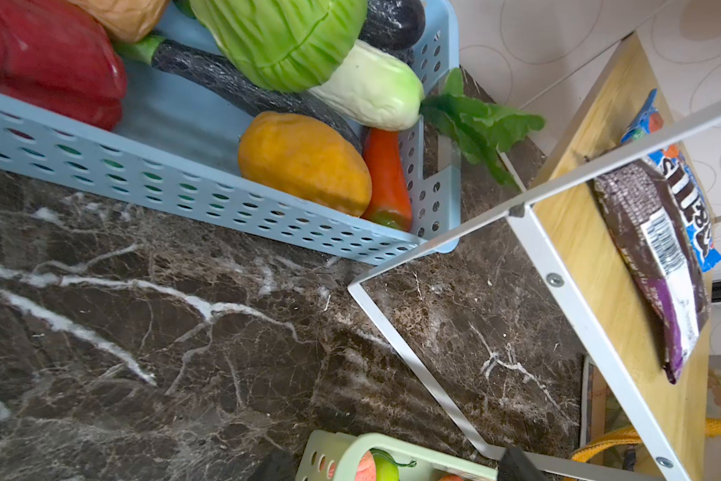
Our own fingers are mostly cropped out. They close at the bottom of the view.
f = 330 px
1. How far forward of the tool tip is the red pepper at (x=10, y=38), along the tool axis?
The approach depth from the fingertips to the red pepper at (x=10, y=38) is about 100 mm.
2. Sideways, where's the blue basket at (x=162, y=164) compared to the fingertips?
Measured left/right from the fingertips, the blue basket sits 95 mm left.
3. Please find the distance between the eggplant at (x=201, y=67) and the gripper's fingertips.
The distance separating the eggplant at (x=201, y=67) from the fingertips is 239 mm.
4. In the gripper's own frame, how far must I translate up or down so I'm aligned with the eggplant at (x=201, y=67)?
The TCP, moving up or down in the gripper's own frame to center on the eggplant at (x=201, y=67), needs to go 107 mm up.
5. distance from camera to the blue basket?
The blue basket is at a depth of 139 mm.
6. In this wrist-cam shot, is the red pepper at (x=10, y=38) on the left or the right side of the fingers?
To bring the tool in line with the red pepper at (x=10, y=38), nudge it left.
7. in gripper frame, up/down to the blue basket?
On the wrist cam picture, the blue basket is away from where the fingers aim, vertically, by 67 mm up.
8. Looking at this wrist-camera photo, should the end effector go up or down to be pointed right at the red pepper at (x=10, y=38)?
In this camera frame, the fingers aim at the red pepper at (x=10, y=38) once they move up.
